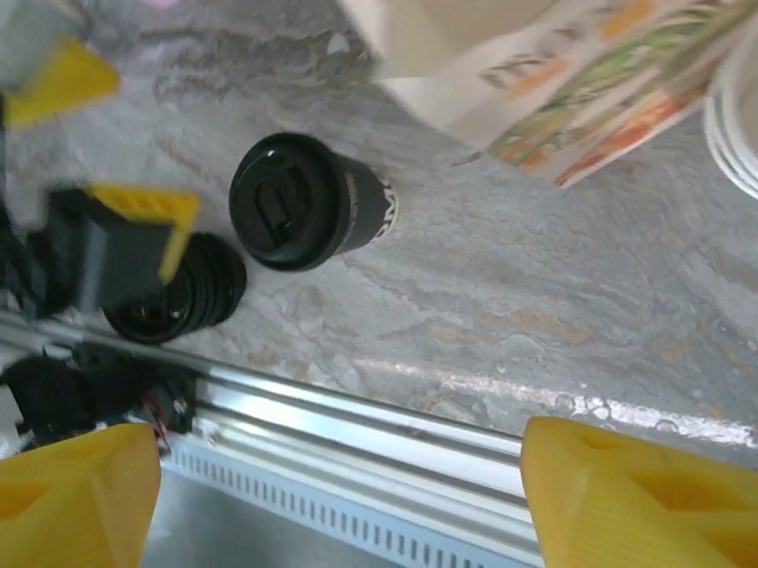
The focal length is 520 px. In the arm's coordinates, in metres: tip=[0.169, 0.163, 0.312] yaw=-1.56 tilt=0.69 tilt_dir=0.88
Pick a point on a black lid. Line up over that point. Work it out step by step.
Black lid: pixel (287, 191)
Where the gripper would land: (578, 292)
Error right in the image: about -0.142 m
Error up in the image: about 0.068 m
Image right, in the arm's axes = (cos(yaw), sin(yaw)) = (cos(-1.56), sin(-1.56)) = (0.011, -1.000)
Image up, in the arm's axes = (-sin(yaw), cos(yaw)) = (1.000, 0.011)
Move = error right * image right + error up * image up = -0.142 * (0.011, -1.000) + 0.068 * (1.000, 0.011) = (0.066, 0.143) m
Goal = tip + move = (0.169, 0.163) + (0.066, 0.143) = (0.235, 0.306) m
Distance to move = sqrt(0.066^2 + 0.143^2) = 0.157 m
Lined up before moving (within 0.02 m)? 0.157 >= 0.02, so no
